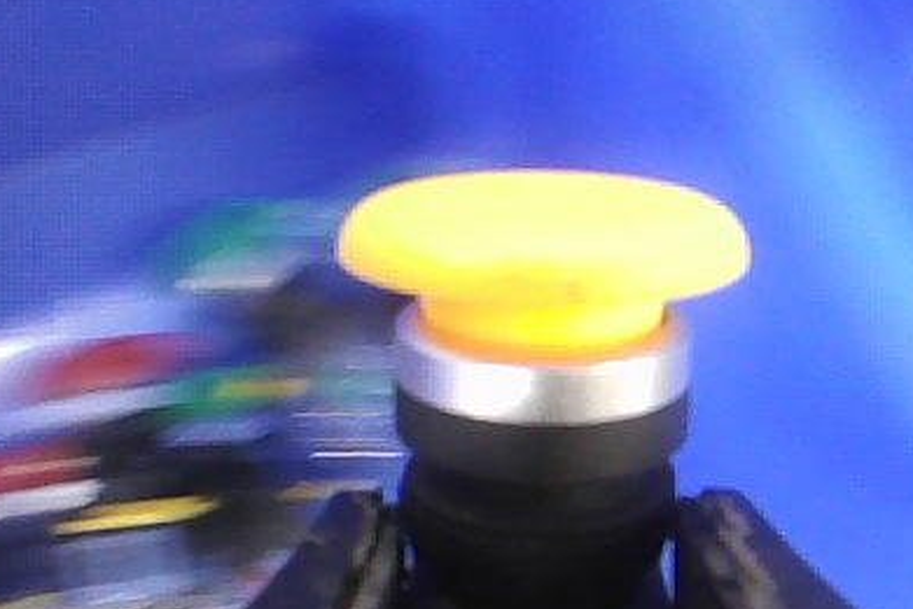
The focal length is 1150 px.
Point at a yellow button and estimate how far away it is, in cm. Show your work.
Position in the image: (526, 262)
Opposite edges: (344, 264), (746, 264)
Apparent size = 746 − 344 = 402 px
True size ≈ 3.8 cm
Distance from the camera = focal length × true size ÷ apparent size = 1150 × 3.8 ÷ 402 = 10.9 cm
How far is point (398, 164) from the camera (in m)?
0.335
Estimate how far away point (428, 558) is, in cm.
11.3
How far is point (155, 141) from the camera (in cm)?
33.9
